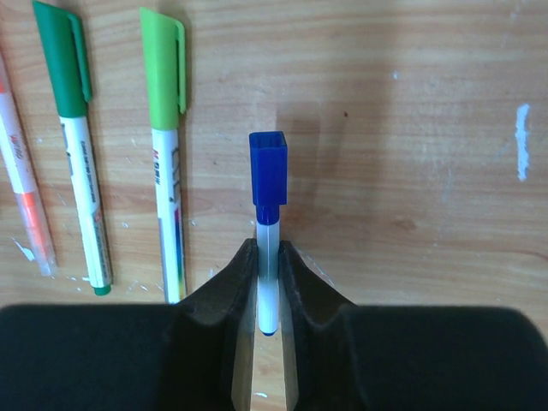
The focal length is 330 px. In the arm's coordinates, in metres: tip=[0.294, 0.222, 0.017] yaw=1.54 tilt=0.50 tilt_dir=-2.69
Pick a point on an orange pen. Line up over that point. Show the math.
Orange pen: at (12, 143)
Where the gripper would land: (260, 241)
Error right in the image ≈ -0.118 m
Error up in the image ≈ 0.040 m
Image right, in the arm's axes = (cos(yaw), sin(yaw)) = (cos(1.54), sin(1.54)) = (0.031, 1.000)
Image up, in the arm's axes = (-sin(yaw), cos(yaw)) = (-1.000, 0.031)
Move = error right × image right + error up × image up = -0.118 × (0.031, 1.000) + 0.040 × (-1.000, 0.031) = (-0.044, -0.117) m
Goal = tip + move = (0.294, 0.222) + (-0.044, -0.117) = (0.250, 0.105) m
Length of the move = √((-0.044)² + (-0.117)²) = 0.125 m
Lined up before moving (within 0.02 m)? 0.125 ≥ 0.02, so no
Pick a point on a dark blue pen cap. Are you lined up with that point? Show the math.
Dark blue pen cap: at (267, 145)
Where the gripper would land: (260, 241)
Error right in the image ≈ 0.010 m
Error up in the image ≈ 0.051 m
Image right, in the arm's axes = (cos(yaw), sin(yaw)) = (cos(1.54), sin(1.54)) = (0.031, 1.000)
Image up, in the arm's axes = (-sin(yaw), cos(yaw)) = (-1.000, 0.031)
Move = error right × image right + error up × image up = 0.010 × (0.031, 1.000) + 0.051 × (-1.000, 0.031) = (-0.051, 0.012) m
Goal = tip + move = (0.294, 0.222) + (-0.051, 0.012) = (0.243, 0.234) m
Length of the move = √((-0.051)² + 0.012²) = 0.052 m
Lined up (within 0.02 m)? 0.052 ≥ 0.02, so no
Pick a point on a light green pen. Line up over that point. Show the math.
Light green pen: at (163, 32)
Where the gripper would land: (260, 241)
Error right in the image ≈ -0.030 m
Error up in the image ≈ 0.086 m
Image right, in the arm's axes = (cos(yaw), sin(yaw)) = (cos(1.54), sin(1.54)) = (0.031, 1.000)
Image up, in the arm's axes = (-sin(yaw), cos(yaw)) = (-1.000, 0.031)
Move = error right × image right + error up × image up = -0.030 × (0.031, 1.000) + 0.086 × (-1.000, 0.031) = (-0.087, -0.027) m
Goal = tip + move = (0.294, 0.222) + (-0.087, -0.027) = (0.207, 0.195) m
Length of the move = √((-0.087)² + (-0.027)²) = 0.091 m
Lined up before moving (within 0.02 m)? 0.091 ≥ 0.02, so no
